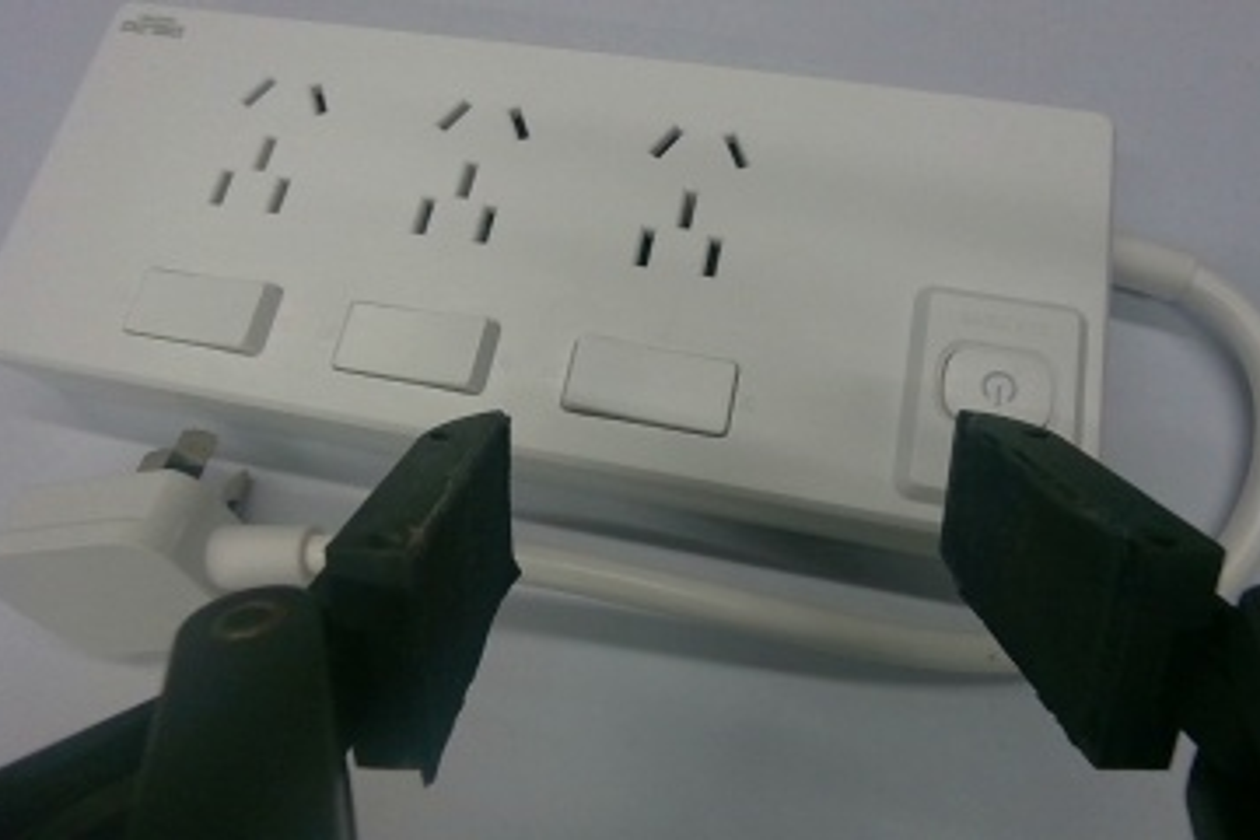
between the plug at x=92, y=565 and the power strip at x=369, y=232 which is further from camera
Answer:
I'd go with the power strip.
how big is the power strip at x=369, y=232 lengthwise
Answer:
I'd put the power strip at x=369, y=232 at 21.1 cm.
